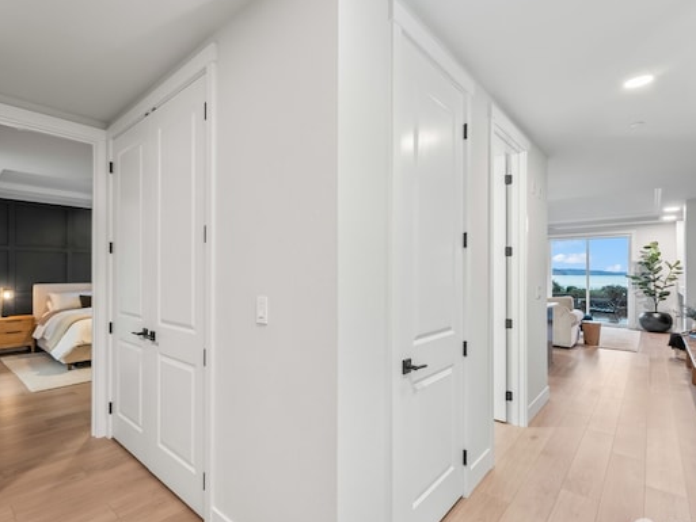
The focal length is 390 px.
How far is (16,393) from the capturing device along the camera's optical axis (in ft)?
12.8

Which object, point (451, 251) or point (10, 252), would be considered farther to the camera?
point (10, 252)

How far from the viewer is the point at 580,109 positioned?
2.99m

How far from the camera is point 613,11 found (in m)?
1.89

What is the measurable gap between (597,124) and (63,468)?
4.69 metres

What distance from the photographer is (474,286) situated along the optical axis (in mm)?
2394

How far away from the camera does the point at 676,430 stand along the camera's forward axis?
10.9ft

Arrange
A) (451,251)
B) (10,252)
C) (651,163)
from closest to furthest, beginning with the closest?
(451,251) < (651,163) < (10,252)

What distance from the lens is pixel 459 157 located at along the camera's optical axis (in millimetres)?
2246

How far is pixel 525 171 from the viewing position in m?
3.40

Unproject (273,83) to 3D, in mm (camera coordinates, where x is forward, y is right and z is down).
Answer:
(1624, -318, -749)

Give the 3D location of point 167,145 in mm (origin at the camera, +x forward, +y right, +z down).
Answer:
(2320, -1111, -708)

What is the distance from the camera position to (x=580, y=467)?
2683 mm

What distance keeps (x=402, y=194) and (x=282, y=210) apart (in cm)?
53

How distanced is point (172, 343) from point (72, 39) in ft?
5.63

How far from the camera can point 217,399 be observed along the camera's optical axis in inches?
74.0

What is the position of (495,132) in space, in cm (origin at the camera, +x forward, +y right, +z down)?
(289, 106, -93)

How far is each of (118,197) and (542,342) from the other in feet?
12.9

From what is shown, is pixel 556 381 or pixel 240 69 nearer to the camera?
pixel 240 69

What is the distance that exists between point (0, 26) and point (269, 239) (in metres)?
1.75

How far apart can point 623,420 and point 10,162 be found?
6.55 meters

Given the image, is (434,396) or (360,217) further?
(434,396)

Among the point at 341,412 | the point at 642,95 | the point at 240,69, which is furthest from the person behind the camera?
the point at 642,95
